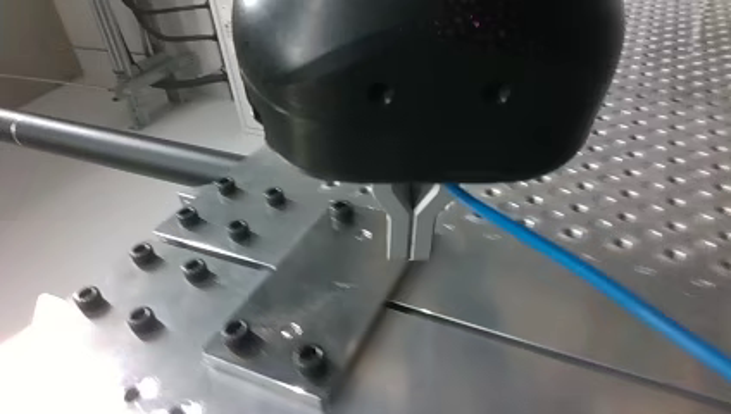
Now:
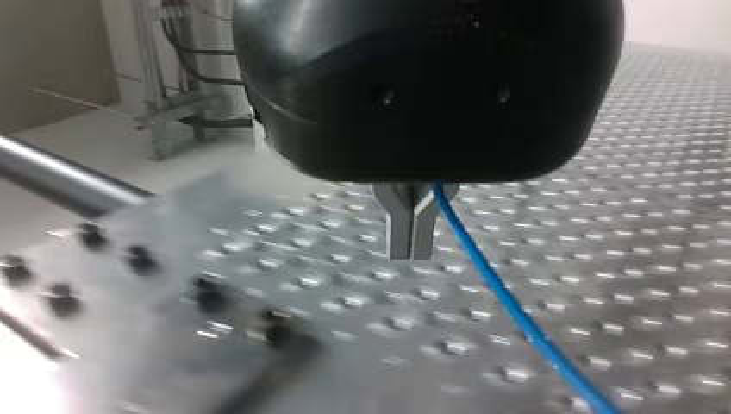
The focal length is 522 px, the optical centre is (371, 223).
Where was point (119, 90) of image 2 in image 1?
[80, 62]
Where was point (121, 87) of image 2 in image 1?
[81, 58]
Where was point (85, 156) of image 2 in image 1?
hidden
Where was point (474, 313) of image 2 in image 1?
[526, 199]
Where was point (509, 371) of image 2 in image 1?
[561, 231]
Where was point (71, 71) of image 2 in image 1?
[29, 51]
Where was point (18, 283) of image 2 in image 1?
[192, 229]
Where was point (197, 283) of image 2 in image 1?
[329, 207]
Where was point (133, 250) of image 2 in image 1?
[264, 194]
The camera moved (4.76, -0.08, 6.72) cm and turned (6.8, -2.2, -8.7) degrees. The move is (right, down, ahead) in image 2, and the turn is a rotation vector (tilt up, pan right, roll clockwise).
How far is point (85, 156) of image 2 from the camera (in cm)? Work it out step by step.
In image 1: hidden, so can't triangulate
Estimated depth ≈ 195.5 cm
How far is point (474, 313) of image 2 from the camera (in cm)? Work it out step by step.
In image 1: (526, 199)
Lens distortion: small
With the camera's turn undone = (526, 199) rotated by (-6.8, 2.2, 8.7) degrees = (546, 287)
Parallax in x = 546 − 474 = 72 px
Pixels from centre = 546 − 371 = 175 px
Depth = (focal length × move right − pixels from centre × move ahead) / parallax = (522 × 4.76 − 175 × 6.72) / 72 = (2484.72 − 1176) / 72 = 1308.72 / 72 = 18.2 cm
